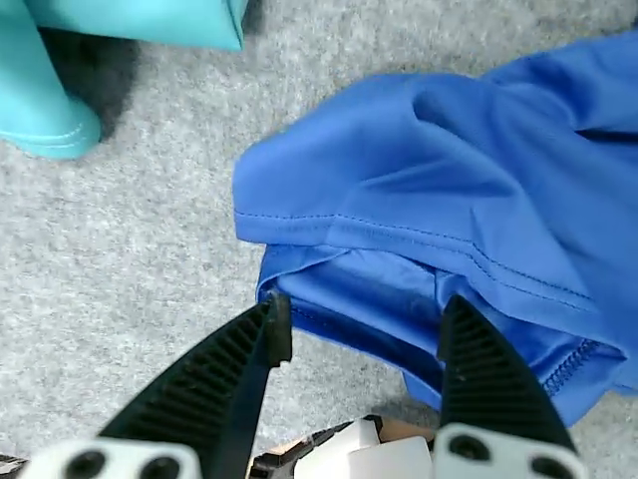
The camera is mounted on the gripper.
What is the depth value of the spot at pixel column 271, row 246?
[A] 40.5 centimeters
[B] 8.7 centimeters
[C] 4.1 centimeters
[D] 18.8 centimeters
[D]

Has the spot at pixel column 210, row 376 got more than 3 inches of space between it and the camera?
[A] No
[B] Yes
[B]

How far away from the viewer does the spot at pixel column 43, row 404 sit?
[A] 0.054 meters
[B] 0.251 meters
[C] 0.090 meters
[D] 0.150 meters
[B]

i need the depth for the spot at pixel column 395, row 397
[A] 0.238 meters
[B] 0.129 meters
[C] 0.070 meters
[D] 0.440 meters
[A]

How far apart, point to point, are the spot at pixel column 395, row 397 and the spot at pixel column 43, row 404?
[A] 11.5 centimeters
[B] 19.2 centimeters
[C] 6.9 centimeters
[B]

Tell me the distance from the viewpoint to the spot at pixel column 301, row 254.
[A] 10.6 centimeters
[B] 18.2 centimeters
[B]

